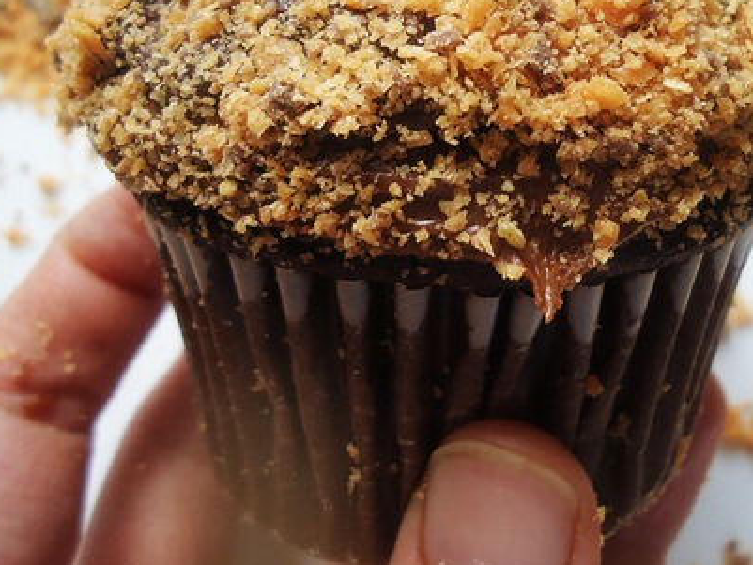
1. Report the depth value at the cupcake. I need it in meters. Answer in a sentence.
The cupcake appears at a camera distance of 0.167 metres.
